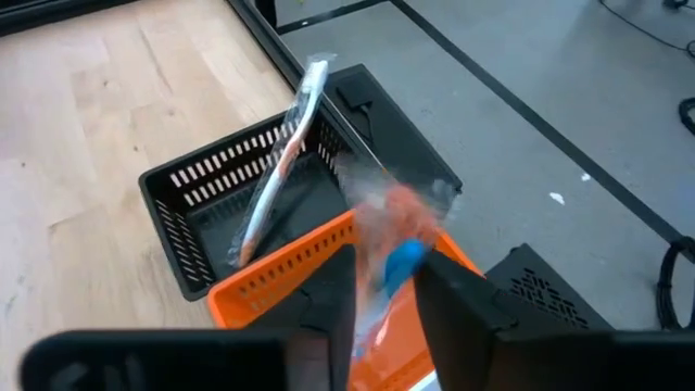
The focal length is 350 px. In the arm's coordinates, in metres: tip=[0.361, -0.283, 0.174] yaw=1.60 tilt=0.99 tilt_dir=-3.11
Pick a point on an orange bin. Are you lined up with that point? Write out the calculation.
Orange bin: at (394, 364)
Where the gripper would land if lowered vertically: (362, 365)
Offset right in the picture ≈ 0.022 m
Offset up in the picture ≈ 0.000 m
Picture right, in the arm's axes = (cos(yaw), sin(yaw)) = (cos(1.60), sin(1.60)) = (-0.029, 1.000)
Picture up, in the arm's axes = (-sin(yaw), cos(yaw)) = (-1.000, -0.029)
Move = offset right * picture right + offset up * picture up = 0.022 * (-0.029, 1.000) + 0.000 * (-1.000, -0.029) = (-0.001, 0.022) m
Target = tip + move = (0.361, -0.283) + (-0.001, 0.022) = (0.360, -0.261) m
Length of the move = sqrt((-0.001)^2 + 0.022^2) = 0.022 m
Lined up (within 0.02 m)? 0.022 >= 0.02, so no
